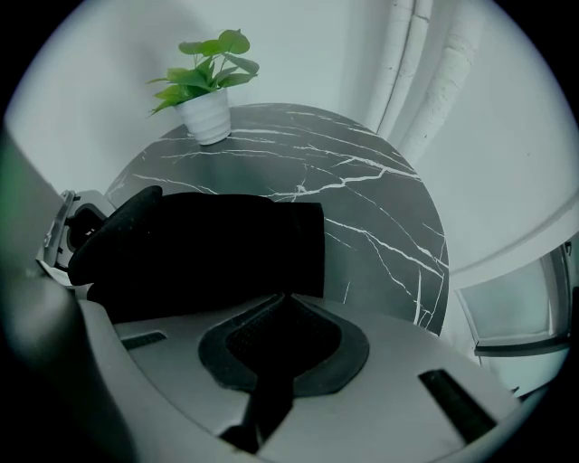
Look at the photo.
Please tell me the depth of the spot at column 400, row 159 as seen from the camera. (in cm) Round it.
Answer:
21 centimetres
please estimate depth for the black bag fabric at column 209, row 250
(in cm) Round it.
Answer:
12 centimetres
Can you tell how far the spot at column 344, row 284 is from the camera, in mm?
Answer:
113 millimetres
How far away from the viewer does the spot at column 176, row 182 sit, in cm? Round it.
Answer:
18 centimetres
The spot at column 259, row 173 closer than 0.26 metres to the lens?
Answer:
yep
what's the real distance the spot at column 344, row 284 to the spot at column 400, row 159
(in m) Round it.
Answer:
0.27 metres
